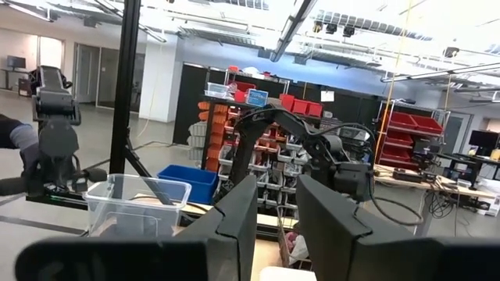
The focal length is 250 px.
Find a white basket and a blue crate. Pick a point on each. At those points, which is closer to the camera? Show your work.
White basket: at (198, 127), depth ≈ 294.4 cm
Blue crate: at (258, 96), depth ≈ 241.9 cm
Comparison: 241.9 < 294.4
Answer: blue crate
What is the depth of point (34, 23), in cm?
478.7
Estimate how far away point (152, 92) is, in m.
5.46
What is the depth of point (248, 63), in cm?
551.0
